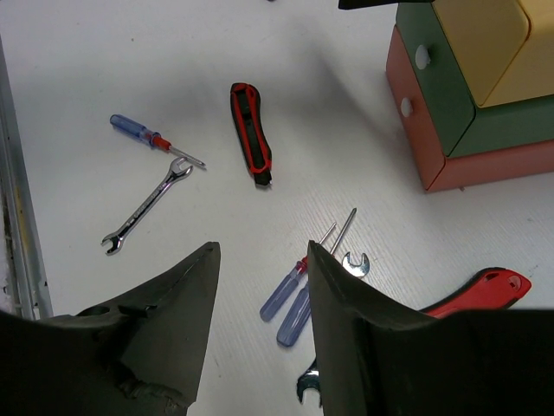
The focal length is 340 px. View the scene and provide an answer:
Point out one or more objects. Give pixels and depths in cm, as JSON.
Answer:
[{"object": "red-handled knife", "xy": [486, 290], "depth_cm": 31.9}]

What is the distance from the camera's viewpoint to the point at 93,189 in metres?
0.441

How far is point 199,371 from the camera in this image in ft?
0.379

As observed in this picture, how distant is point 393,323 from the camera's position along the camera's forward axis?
0.218ft

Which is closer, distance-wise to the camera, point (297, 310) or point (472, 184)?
point (297, 310)

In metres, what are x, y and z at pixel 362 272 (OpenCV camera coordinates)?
(0.090, 0.062, 0.357)

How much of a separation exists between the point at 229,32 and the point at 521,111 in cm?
41.9

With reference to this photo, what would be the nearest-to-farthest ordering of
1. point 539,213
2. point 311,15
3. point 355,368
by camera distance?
1. point 355,368
2. point 539,213
3. point 311,15

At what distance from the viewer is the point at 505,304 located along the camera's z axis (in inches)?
12.31

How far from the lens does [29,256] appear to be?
0.416 m

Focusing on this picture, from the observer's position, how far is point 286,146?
0.427m

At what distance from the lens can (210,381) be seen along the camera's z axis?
0.338 m

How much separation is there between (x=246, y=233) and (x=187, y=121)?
0.186 meters

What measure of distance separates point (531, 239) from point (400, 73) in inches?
9.10

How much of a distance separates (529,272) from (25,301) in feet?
1.819

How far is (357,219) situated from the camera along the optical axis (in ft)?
1.250

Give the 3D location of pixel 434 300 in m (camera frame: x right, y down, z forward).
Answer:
(0.158, 0.088, 0.340)

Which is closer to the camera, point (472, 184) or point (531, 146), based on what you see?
point (531, 146)
